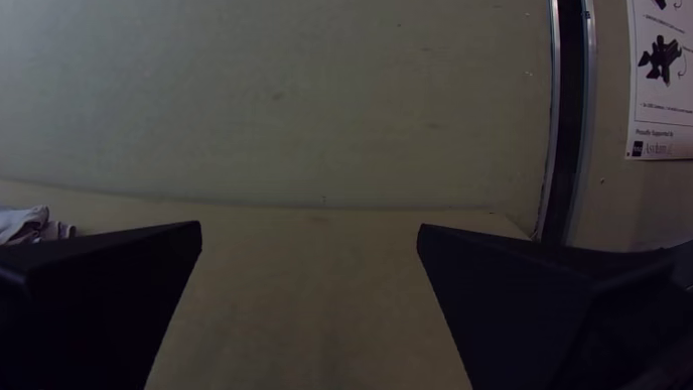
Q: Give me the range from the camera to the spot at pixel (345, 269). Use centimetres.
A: 39.4 centimetres.
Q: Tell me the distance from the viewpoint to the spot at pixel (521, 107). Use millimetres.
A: 541 millimetres.
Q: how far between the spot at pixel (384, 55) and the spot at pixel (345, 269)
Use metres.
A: 0.334 metres.
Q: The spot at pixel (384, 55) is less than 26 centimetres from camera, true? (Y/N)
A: N.
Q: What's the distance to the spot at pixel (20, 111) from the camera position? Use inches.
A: 20.9 inches.
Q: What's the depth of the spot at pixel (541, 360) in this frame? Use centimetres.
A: 5.7 centimetres.
